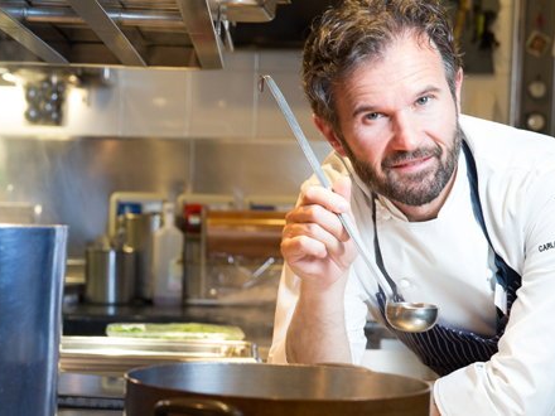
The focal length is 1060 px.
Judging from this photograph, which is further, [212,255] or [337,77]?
[212,255]

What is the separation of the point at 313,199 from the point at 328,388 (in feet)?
1.73

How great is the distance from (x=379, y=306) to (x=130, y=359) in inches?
19.2

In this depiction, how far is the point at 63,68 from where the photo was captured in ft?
12.3

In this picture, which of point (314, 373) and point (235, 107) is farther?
point (235, 107)

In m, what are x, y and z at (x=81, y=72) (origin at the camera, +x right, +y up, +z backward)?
(-0.74, 0.51, -3.97)

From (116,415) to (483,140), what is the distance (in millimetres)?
716

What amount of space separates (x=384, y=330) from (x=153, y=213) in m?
1.07

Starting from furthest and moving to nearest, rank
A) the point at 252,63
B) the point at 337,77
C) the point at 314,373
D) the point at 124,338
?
the point at 252,63
the point at 124,338
the point at 337,77
the point at 314,373

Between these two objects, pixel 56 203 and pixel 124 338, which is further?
pixel 56 203

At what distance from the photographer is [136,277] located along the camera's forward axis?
3735 mm

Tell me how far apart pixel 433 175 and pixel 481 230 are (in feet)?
0.55

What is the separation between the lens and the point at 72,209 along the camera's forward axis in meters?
4.09

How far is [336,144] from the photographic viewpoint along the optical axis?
172 centimetres

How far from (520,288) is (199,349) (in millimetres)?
755

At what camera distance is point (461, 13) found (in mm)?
4033

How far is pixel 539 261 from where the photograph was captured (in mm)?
1528

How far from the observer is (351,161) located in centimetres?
167

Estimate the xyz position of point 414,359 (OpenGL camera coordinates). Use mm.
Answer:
(414, -460, -3192)

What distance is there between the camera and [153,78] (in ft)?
13.6

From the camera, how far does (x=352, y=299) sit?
68.3 inches

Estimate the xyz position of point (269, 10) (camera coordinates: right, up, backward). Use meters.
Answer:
(-0.01, 0.34, -1.80)

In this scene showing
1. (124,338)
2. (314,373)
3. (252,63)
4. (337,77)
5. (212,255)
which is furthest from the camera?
(252,63)
